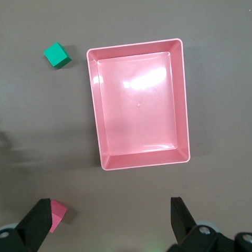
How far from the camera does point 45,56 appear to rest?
604mm

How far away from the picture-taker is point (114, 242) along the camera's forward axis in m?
0.695

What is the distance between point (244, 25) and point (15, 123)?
74.5 cm

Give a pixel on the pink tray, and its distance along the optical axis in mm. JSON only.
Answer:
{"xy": [136, 107], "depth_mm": 623}

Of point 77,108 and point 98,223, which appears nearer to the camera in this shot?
point 77,108

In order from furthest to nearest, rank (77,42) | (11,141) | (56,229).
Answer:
(56,229), (11,141), (77,42)

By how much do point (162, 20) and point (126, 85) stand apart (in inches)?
8.40

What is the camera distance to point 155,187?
0.662 metres

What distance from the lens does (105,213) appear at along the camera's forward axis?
2.227 feet

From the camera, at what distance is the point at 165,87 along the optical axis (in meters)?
0.611

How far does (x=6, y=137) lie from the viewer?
25.33 inches

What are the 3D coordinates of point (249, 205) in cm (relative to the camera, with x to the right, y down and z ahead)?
(41.0, 26.5, 66.7)

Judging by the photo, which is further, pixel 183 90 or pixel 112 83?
pixel 112 83

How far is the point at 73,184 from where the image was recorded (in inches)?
26.16

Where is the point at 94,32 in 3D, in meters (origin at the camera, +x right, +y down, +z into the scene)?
(-0.091, -0.274, 0.591)

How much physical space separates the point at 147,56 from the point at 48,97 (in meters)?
0.326

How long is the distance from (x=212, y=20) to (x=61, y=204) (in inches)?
29.03

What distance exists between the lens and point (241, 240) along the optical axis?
9.5 centimetres
